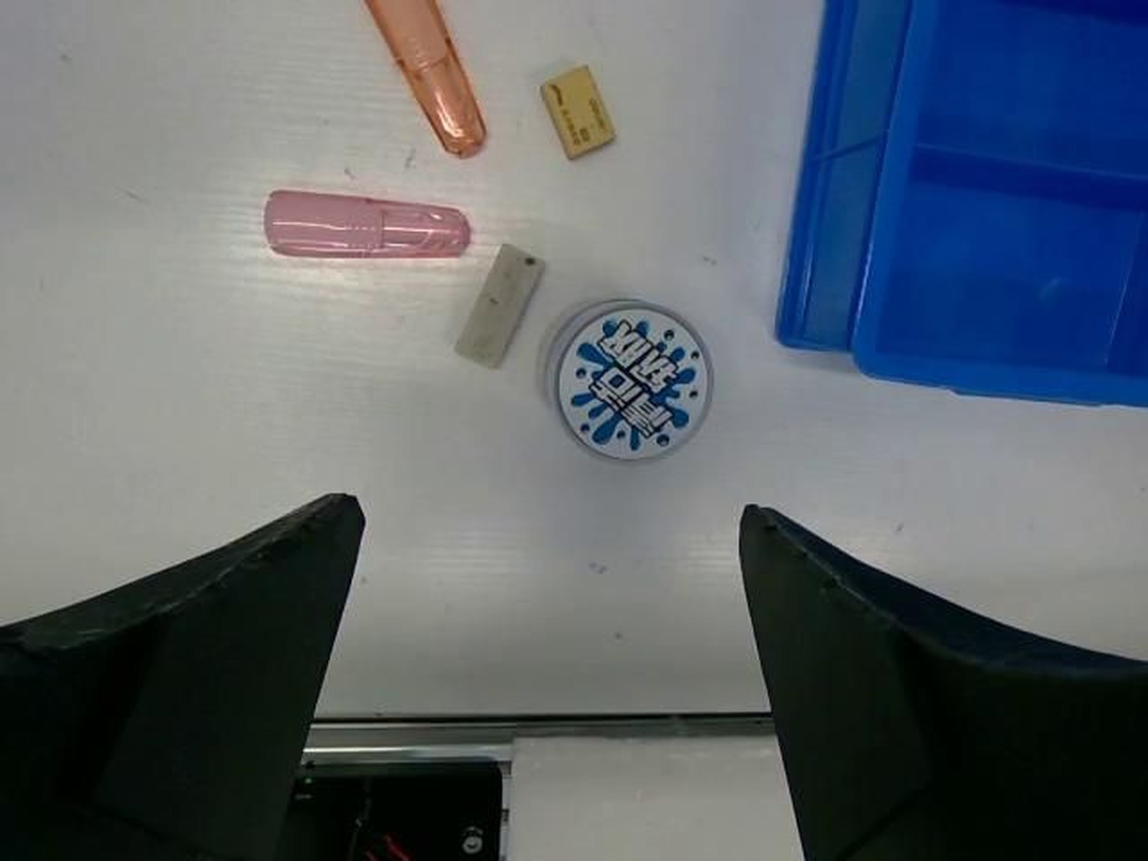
* **the pink bar estimated length:** 8 centimeters
* **the pink bar depth estimate:** 30 centimeters
* **the blue tray depth estimate:** 34 centimeters
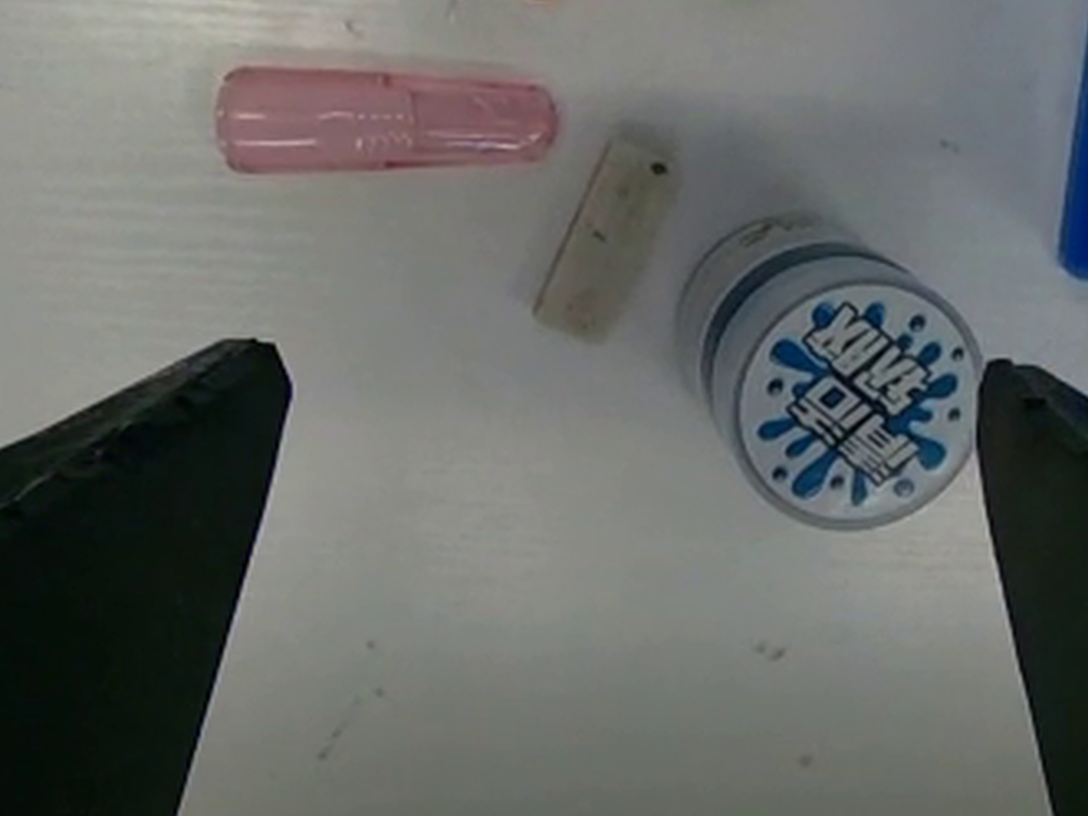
* **the pink bar @ x=284, y=123 depth estimate:** 32 centimeters
